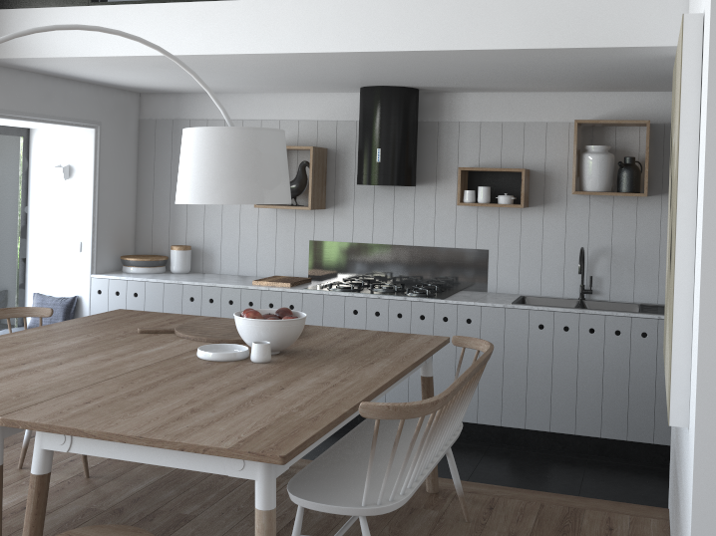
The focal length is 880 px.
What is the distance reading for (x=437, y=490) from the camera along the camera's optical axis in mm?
4366

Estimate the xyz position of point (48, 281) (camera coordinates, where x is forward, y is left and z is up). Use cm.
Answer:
(668, 233, -10)

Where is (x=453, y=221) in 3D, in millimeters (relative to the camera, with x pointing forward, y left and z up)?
(6225, -674, 330)

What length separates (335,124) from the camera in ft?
21.1

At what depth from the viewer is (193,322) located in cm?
443

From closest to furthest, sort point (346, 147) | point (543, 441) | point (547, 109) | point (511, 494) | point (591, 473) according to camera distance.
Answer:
1. point (511, 494)
2. point (591, 473)
3. point (543, 441)
4. point (547, 109)
5. point (346, 147)

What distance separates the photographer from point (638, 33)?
3946mm

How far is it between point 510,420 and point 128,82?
348 centimetres

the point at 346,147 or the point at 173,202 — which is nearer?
the point at 346,147

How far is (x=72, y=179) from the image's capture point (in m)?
6.55

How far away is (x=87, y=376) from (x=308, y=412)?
0.94m

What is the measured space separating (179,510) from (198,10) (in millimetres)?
2530

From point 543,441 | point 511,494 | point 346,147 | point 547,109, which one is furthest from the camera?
point 346,147

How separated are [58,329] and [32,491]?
5.20ft

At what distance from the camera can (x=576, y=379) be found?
548 cm

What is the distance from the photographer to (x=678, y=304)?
261cm

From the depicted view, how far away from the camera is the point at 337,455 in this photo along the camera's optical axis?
339cm

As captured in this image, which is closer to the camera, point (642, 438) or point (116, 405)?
point (116, 405)

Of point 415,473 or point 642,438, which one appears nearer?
point 415,473

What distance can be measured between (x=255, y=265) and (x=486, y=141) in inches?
78.1

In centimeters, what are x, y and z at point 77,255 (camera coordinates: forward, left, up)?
(658, 208, 10)

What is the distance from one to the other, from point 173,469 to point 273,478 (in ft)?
7.30

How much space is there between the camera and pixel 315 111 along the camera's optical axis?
6497mm
